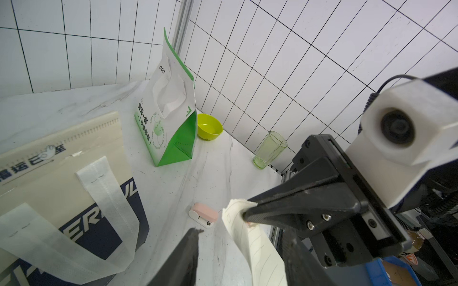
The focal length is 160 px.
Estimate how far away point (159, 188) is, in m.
0.40
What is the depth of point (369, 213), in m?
0.12
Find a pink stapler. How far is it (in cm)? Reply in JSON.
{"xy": [202, 213], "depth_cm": 38.0}
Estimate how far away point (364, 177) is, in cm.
13.7
